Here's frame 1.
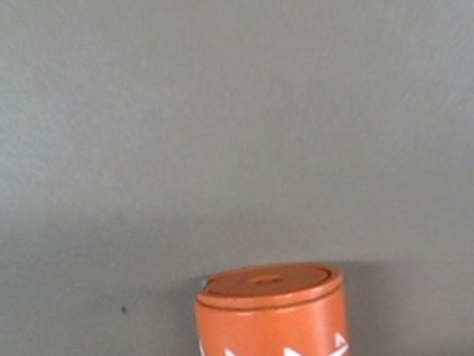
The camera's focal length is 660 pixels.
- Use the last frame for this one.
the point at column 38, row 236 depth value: 0.226 m
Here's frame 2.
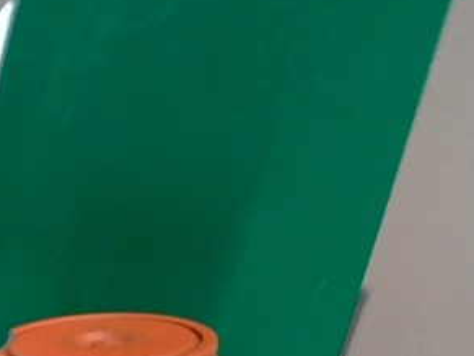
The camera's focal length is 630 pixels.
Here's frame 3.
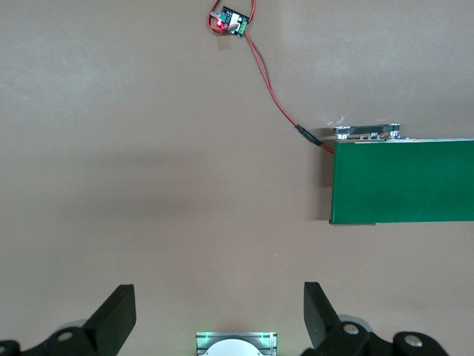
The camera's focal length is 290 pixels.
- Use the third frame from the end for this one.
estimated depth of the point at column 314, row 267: 0.210 m
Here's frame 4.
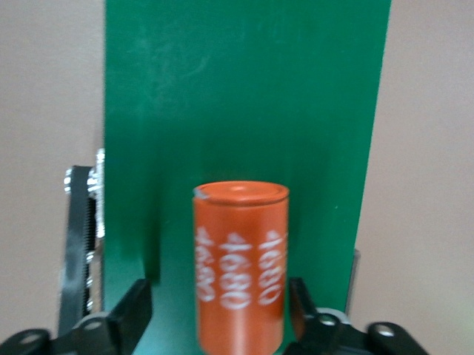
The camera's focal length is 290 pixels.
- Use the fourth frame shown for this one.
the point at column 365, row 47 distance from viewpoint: 0.156 m
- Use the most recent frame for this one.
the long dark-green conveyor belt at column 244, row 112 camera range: 0.153 m
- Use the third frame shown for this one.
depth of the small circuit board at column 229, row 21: 0.490 m
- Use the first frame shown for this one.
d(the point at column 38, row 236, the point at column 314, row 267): 0.095 m
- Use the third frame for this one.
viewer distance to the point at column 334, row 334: 0.104 m
